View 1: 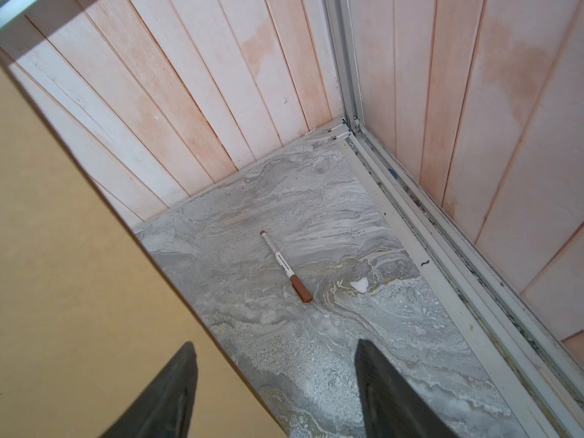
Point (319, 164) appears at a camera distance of 0.47 m.
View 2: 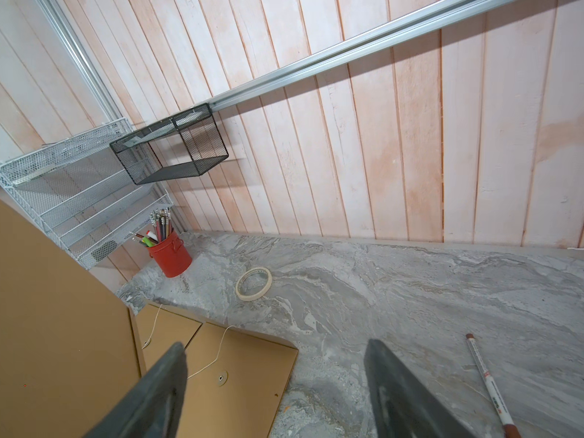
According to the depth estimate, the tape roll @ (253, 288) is 0.58 m from the camera.
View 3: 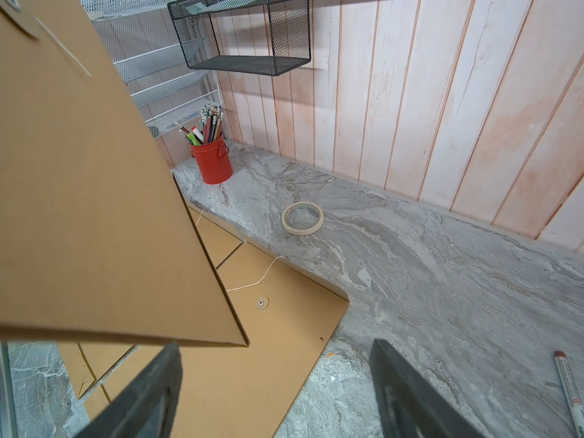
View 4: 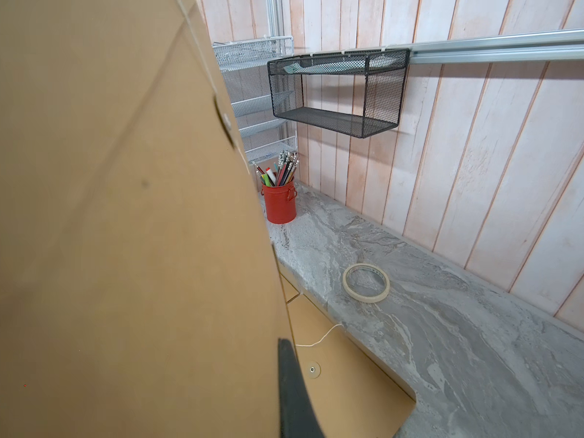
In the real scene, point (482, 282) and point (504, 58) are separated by 0.36 m, point to point.
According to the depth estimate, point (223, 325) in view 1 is 0.36 m from the camera.
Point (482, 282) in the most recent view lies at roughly 0.50 m from the camera.
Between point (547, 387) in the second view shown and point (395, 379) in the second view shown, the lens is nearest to point (395, 379) in the second view shown.
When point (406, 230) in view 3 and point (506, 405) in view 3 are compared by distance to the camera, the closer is point (506, 405) in view 3.
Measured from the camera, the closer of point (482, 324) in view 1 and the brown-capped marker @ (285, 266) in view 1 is point (482, 324) in view 1.
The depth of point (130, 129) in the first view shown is 0.47 m.
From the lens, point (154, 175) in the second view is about 0.75 m away.
